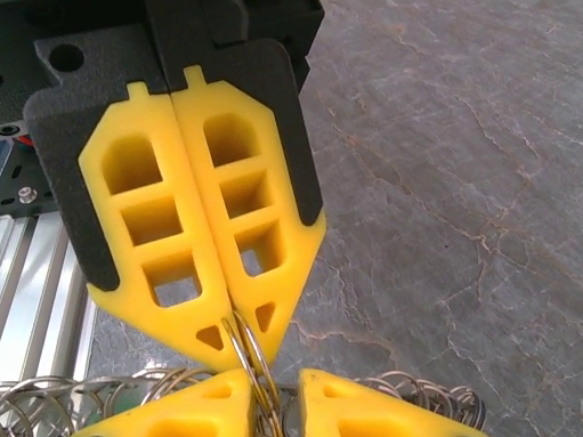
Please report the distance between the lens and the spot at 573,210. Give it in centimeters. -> 28.2 centimeters
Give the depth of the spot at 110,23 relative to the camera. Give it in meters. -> 0.091 meters
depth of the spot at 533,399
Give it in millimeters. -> 212 millimeters
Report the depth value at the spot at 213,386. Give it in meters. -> 0.081 meters
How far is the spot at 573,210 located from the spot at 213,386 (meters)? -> 0.279 meters
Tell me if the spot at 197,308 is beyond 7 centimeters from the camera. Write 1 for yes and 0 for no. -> 1
